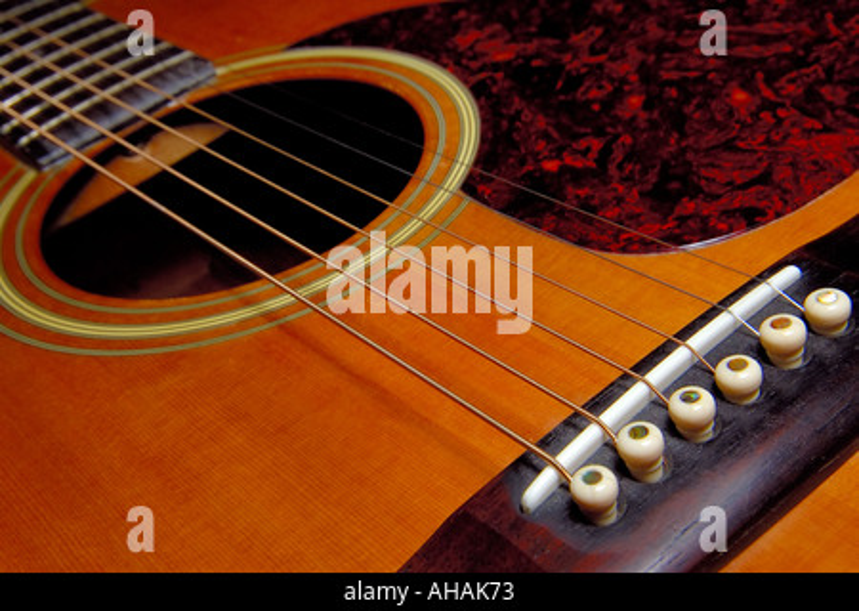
* **object length the fret wire @ <94, 100>:** 5.0 cm.
* **farther one between the guitar string @ <518, 186> and the white bridge pin @ <596, 493>:** The guitar string.
* **the guitar sound hole @ <268, 111> long side:** 10.3 cm.
* **more remote of the fret wire @ <94, 100> and the bridge pin @ <642, 451>:** The fret wire.
